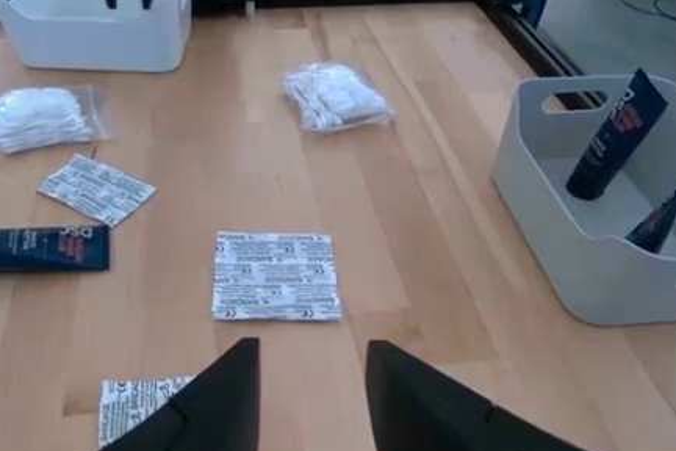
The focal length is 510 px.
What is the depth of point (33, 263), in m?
0.366
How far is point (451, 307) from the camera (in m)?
0.363
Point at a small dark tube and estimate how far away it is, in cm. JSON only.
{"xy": [637, 111], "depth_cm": 36.8}
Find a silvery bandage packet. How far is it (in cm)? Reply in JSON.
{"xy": [88, 185], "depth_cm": 43.4}
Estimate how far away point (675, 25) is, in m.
2.631
